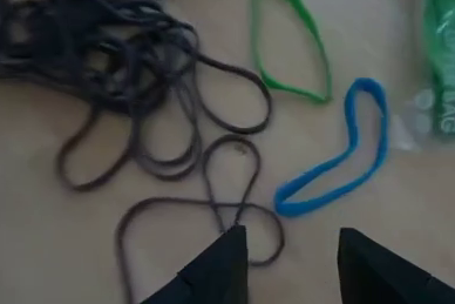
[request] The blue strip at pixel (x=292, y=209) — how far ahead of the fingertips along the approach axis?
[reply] 49 mm
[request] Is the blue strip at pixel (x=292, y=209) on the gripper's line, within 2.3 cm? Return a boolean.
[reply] True
